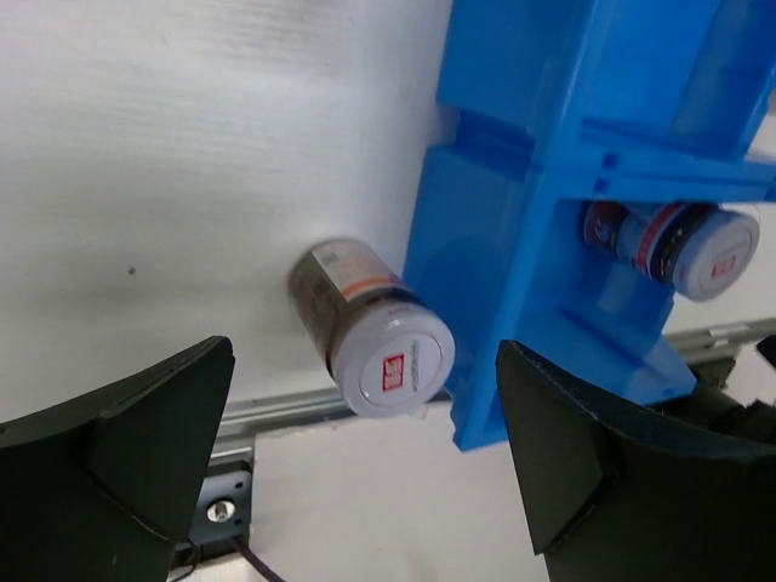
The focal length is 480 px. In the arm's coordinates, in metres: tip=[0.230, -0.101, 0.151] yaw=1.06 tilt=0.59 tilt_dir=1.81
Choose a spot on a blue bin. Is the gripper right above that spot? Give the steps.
Blue bin: at (637, 87)
Where the gripper would land: (259, 216)
Offset right in the image ≈ 0.265 m
Offset up in the image ≈ 0.055 m
Image right, in the arm's axes = (cos(yaw), sin(yaw)) = (cos(1.06), sin(1.06)) = (0.489, 0.872)
Image up, in the arm's axes = (-sin(yaw), cos(yaw)) = (-0.872, 0.489)
Move = offset right · image right + offset up · image up = 0.265 · (0.489, 0.872) + 0.055 · (-0.872, 0.489) = (0.082, 0.258) m
New position = tip + move = (0.230, -0.101) + (0.082, 0.258) = (0.312, 0.157) m
Length of the move = √(0.082² + 0.258²) = 0.271 m
Lined up (within 0.02 m)? 0.271 ≥ 0.02, so no
